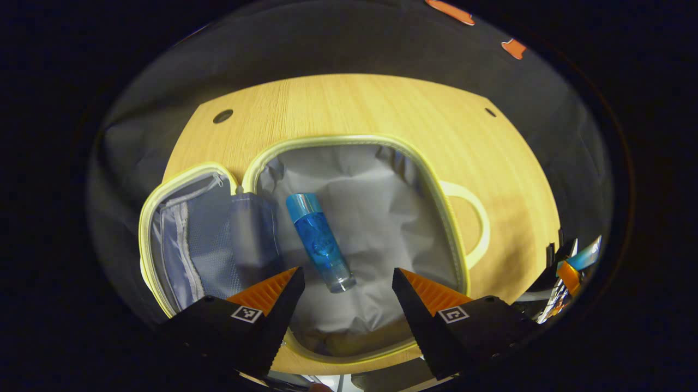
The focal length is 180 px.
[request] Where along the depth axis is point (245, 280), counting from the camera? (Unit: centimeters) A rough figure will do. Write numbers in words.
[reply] thirteen centimetres
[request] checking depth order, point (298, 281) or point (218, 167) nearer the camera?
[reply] point (298, 281)
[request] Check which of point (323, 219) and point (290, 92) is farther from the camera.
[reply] point (290, 92)
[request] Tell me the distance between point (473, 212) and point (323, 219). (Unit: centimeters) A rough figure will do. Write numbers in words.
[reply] twenty-six centimetres
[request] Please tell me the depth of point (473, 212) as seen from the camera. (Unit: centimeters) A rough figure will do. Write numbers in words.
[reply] twenty-six centimetres
